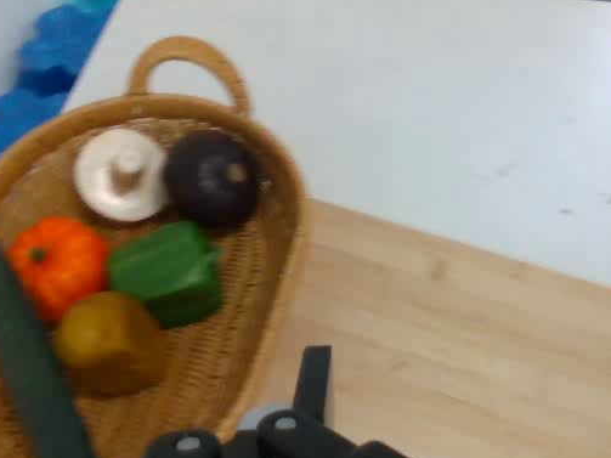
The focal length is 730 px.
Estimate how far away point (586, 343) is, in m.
0.590
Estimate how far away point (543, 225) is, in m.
0.654
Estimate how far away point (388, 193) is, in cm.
67.1
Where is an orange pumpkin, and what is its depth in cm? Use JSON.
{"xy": [58, 256], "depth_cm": 55.6}
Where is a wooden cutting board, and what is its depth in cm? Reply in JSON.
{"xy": [471, 352], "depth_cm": 58.4}
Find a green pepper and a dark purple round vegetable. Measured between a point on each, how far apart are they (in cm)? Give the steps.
Green pepper: at (167, 267), depth ≈ 54.6 cm
Dark purple round vegetable: at (211, 177), depth ≈ 58.0 cm
Offset across the image ≈ 7.6 cm
Depth offset = 58.0 - 54.6 = 3.4 cm
Straight-line distance = sqrt(offset across the image^2 + depth offset^2) = sqrt(7.6^2 + 3.4^2) = 8.3 cm
